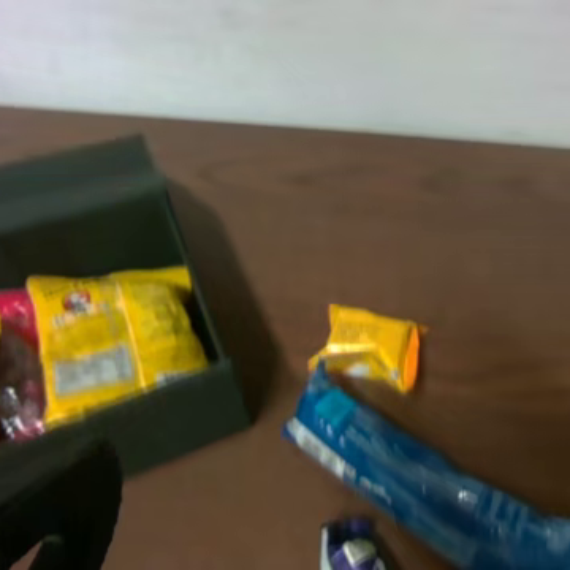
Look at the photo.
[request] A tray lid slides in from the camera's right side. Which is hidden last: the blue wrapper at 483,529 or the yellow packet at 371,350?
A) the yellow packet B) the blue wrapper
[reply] A) the yellow packet
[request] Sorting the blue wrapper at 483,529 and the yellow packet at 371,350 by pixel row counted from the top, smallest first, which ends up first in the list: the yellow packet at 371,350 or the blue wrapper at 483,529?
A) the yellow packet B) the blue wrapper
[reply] A) the yellow packet
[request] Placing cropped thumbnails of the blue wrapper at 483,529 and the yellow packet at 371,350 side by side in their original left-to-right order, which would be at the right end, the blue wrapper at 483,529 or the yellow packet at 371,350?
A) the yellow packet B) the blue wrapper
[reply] B) the blue wrapper
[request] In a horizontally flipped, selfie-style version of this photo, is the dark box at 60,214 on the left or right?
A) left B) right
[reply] B) right
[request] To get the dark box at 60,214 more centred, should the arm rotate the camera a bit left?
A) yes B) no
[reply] A) yes
